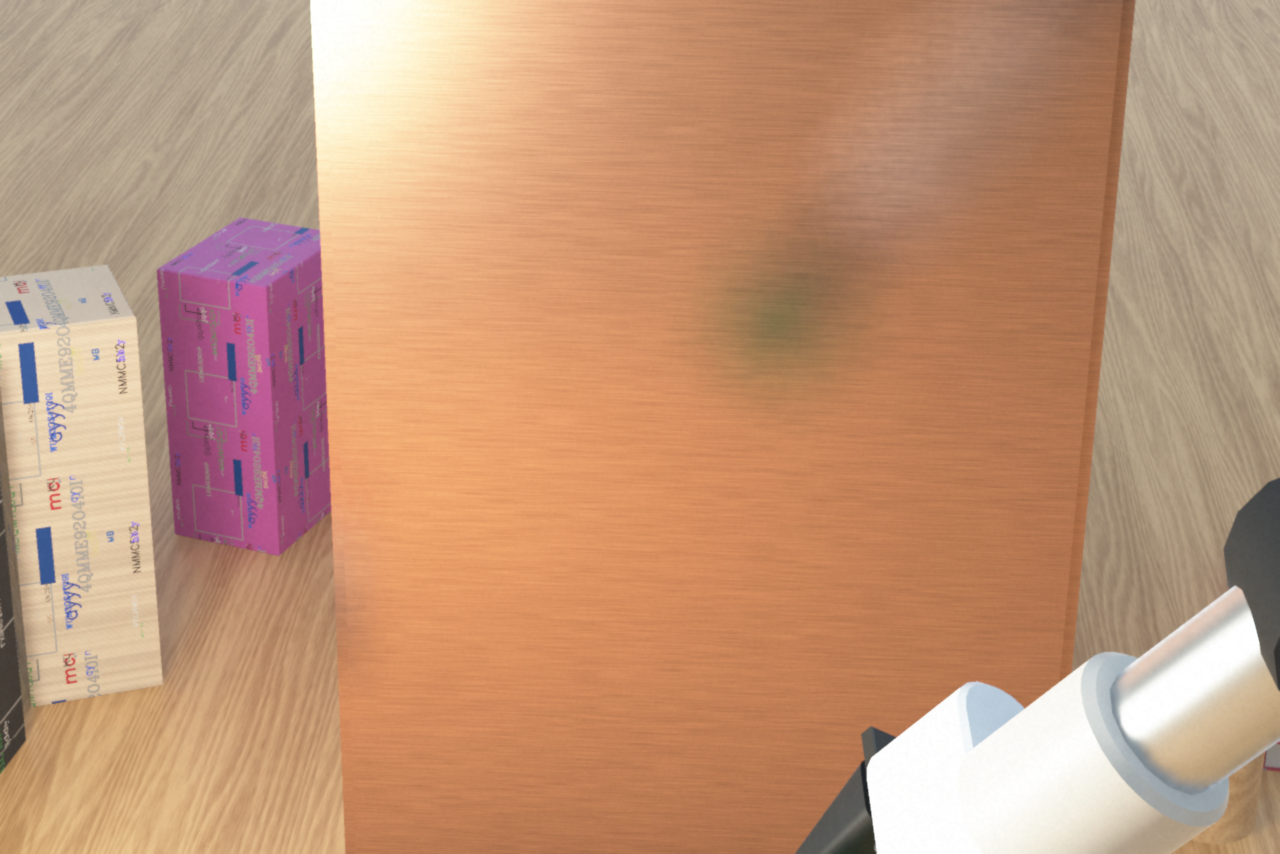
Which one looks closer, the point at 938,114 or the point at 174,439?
the point at 938,114

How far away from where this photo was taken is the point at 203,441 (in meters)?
1.450

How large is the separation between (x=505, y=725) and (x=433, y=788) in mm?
47

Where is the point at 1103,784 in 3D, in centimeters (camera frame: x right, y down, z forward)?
(12.9, 9.9, 72.1)

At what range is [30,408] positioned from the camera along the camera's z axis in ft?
4.082

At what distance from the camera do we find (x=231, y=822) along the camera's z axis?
1217 millimetres

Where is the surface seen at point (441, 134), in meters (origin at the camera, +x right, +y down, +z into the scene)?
(-0.079, -0.116, 1.030)

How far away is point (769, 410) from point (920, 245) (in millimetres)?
95

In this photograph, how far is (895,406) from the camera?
106.9 centimetres

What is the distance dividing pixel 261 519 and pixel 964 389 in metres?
0.527

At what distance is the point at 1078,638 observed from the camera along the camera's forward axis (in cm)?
138.8

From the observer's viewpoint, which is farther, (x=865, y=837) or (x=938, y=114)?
(x=938, y=114)

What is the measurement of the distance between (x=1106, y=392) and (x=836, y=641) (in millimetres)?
622

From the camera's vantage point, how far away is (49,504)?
1267 millimetres

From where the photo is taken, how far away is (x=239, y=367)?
1.421 meters

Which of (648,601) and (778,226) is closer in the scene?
(778,226)

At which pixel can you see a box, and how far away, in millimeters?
[76, 487], 1269 millimeters

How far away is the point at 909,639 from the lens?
111.4 cm
